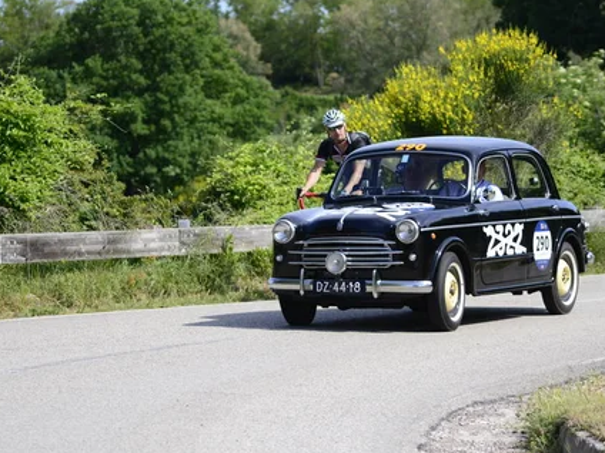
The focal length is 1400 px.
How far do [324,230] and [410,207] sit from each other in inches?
34.8

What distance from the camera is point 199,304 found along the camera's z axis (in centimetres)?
1637

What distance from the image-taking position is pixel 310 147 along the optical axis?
31882mm

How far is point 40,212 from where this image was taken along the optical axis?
59.2 feet

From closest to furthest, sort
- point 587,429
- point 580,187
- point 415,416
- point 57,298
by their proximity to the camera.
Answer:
point 587,429, point 415,416, point 57,298, point 580,187

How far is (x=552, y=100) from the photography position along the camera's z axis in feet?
107

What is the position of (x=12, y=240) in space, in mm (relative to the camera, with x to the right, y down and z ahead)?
(-3208, 150, 15498)

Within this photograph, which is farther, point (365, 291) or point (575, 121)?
point (575, 121)

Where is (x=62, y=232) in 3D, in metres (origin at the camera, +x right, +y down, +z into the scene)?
(-2.80, 0.07, 16.32)

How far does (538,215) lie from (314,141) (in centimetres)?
1912

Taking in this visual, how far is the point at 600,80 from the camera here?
143ft

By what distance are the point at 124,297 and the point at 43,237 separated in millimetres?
1283

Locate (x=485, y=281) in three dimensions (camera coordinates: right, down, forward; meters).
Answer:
(1.81, 0.54, 13.77)

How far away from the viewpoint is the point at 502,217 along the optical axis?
46.3 feet

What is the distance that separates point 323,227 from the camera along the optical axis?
1321 cm

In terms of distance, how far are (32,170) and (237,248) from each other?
2.96 m

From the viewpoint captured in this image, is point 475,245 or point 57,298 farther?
point 57,298

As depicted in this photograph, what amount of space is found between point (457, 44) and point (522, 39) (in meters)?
1.58

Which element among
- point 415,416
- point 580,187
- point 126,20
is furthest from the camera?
point 126,20

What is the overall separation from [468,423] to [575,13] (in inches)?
2777

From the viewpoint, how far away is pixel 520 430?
8397 mm

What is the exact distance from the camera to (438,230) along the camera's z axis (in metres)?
13.0

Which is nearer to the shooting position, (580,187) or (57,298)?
(57,298)
